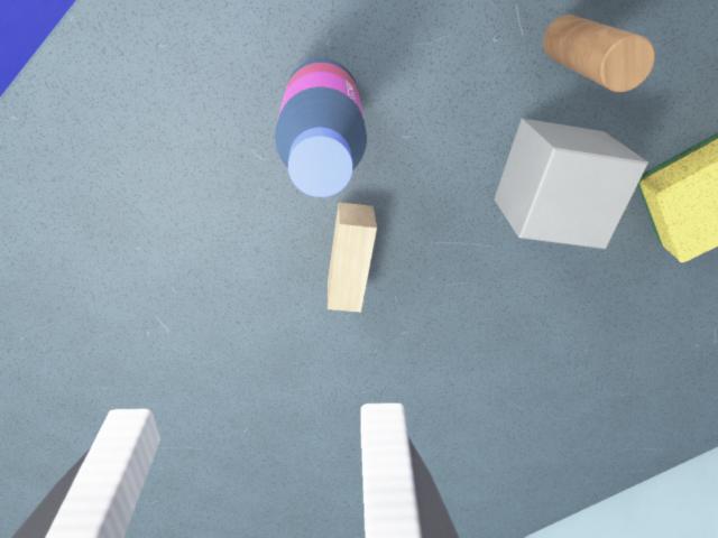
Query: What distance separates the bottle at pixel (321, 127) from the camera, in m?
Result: 0.246
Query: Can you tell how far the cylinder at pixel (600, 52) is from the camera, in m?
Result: 0.267
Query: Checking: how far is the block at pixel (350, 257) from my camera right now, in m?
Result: 0.377
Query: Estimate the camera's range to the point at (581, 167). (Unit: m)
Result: 0.318
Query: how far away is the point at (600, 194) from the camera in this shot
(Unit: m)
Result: 0.329
